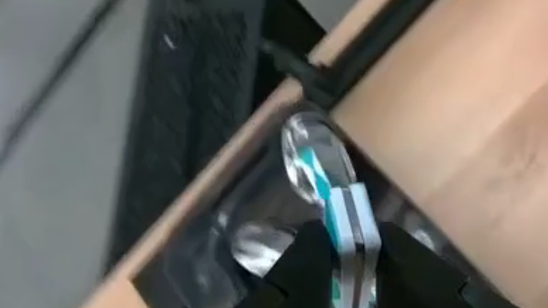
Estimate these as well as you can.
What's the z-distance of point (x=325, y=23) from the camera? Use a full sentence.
Measured from the camera, point (x=325, y=23) is 127.8 cm away.
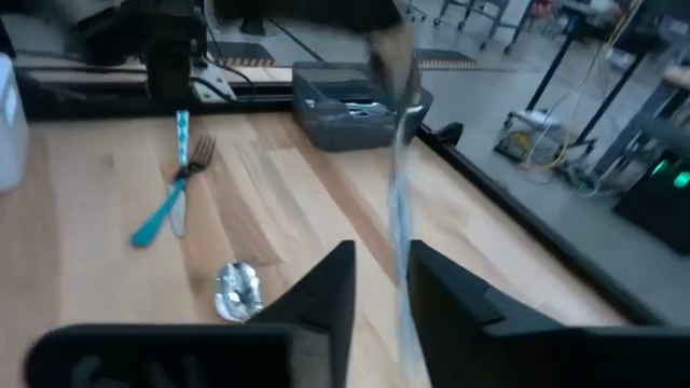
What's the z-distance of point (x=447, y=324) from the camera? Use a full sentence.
Measured from the camera, point (x=447, y=324) is 7.3 cm away.
